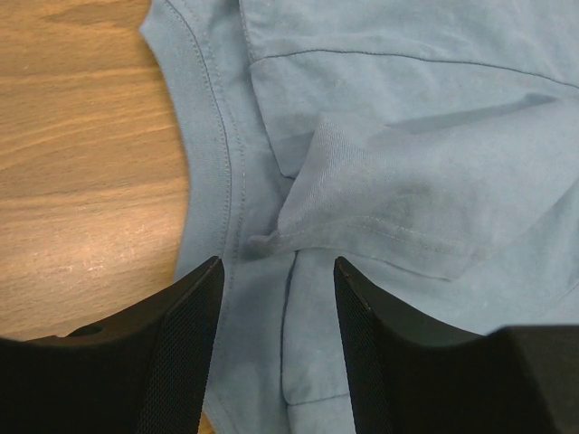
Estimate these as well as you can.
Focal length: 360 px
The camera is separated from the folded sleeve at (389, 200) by 158 mm.
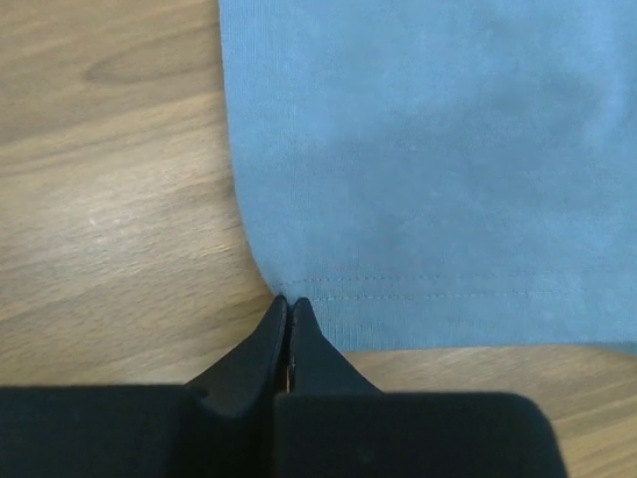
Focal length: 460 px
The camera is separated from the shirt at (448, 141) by 152 mm.
